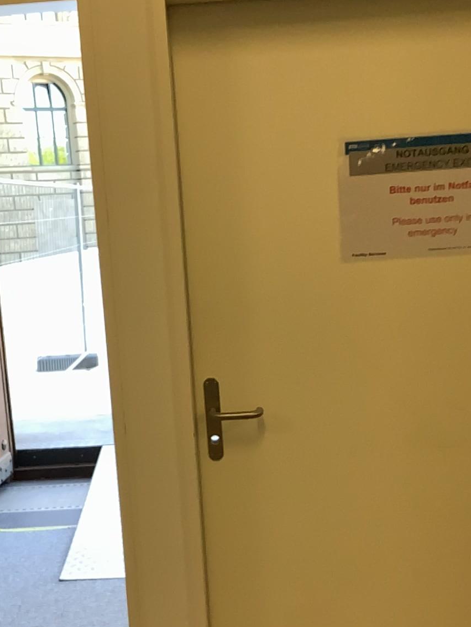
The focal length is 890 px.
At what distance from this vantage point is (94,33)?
201cm

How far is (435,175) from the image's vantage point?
7.13 ft

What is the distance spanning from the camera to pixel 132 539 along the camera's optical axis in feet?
7.05

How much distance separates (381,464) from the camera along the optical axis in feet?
7.43

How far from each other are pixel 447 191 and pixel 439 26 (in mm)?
383

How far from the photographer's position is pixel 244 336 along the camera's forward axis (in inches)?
87.2

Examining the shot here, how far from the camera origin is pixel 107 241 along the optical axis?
6.80ft

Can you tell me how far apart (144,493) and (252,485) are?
0.29m

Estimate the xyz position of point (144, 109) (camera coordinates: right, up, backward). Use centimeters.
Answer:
(-21, 47, -204)

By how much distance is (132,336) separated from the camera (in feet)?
6.93

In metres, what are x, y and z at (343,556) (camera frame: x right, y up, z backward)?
(0.28, -0.63, -2.29)

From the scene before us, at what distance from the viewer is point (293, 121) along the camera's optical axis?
84.8 inches

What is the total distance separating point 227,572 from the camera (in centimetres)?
229

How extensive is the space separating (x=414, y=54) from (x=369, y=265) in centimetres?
50

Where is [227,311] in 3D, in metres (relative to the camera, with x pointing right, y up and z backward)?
(-0.02, 0.00, -2.20)
